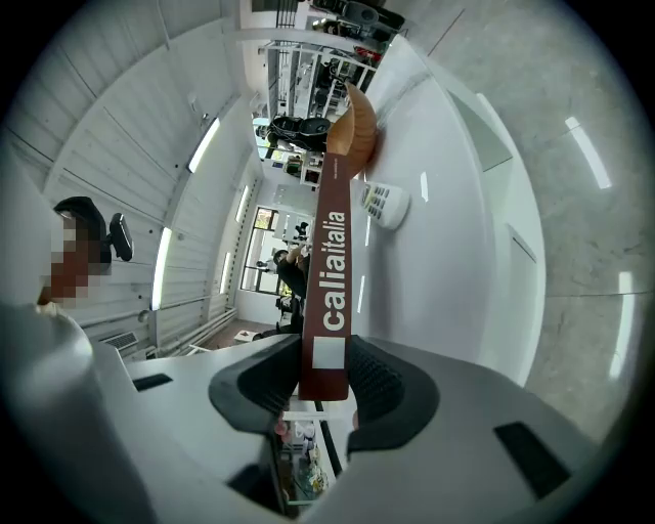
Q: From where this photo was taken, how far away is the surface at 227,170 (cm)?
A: 345.9 cm
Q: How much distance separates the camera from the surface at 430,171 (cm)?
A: 12.9 cm
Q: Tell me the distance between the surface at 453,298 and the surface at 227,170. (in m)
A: 5.012 m
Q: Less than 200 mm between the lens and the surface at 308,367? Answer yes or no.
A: yes
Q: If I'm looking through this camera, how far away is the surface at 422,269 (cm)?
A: 13.0 cm
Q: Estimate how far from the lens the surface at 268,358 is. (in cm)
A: 6.8 cm
